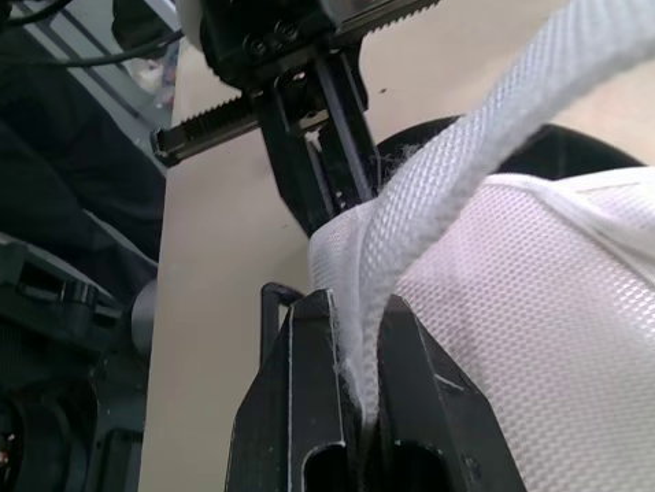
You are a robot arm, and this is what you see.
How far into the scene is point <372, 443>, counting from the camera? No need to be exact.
Maybe 6 centimeters.

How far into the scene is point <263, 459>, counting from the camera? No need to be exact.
Maybe 6 centimeters.

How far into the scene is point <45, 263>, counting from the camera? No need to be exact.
Maybe 66 centimeters.

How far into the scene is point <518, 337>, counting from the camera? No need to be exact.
Maybe 10 centimeters.

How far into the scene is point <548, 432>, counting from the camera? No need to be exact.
Maybe 9 centimeters.

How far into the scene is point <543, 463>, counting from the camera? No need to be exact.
Maybe 8 centimeters.

